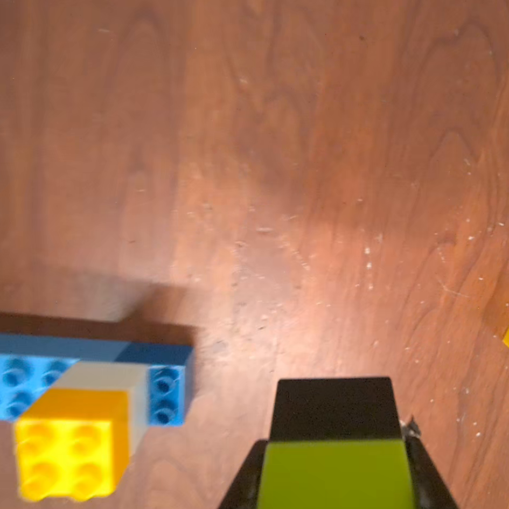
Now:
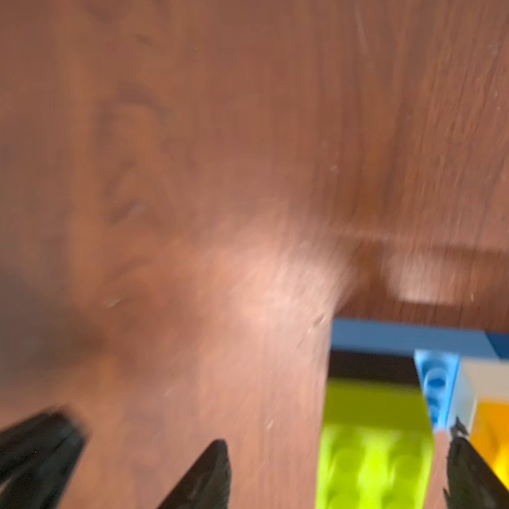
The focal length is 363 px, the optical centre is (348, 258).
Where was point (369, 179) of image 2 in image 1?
[11, 207]
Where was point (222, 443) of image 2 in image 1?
on the gripper
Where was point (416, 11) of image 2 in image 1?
[29, 86]
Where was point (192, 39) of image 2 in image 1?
out of view
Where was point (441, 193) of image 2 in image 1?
[76, 221]
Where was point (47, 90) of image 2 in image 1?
out of view
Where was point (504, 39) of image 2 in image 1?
[104, 111]
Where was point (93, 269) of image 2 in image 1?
out of view
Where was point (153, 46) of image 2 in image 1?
out of view
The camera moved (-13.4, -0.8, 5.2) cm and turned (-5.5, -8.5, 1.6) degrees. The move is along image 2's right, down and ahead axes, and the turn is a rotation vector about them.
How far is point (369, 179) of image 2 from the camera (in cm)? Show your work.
Same point in image 1: (11, 207)
Lens distortion: small, but non-square pixels can throw off triangulation
Depth by eye ≈ 13.0 cm
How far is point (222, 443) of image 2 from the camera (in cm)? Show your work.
Same point in image 1: it moves with the camera, so can't triangulate
Depth by eye ≈ 9.6 cm
